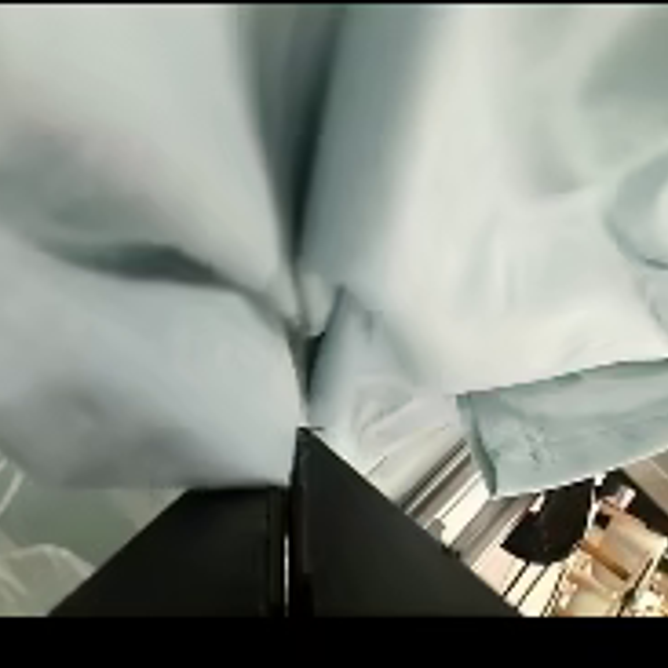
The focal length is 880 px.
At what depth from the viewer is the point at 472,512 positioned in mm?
498

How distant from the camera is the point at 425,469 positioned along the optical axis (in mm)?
406

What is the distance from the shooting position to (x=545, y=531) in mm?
617

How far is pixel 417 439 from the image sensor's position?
37.8cm

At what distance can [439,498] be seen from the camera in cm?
42.0

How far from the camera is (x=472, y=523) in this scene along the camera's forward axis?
0.52 m

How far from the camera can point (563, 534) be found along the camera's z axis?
618mm
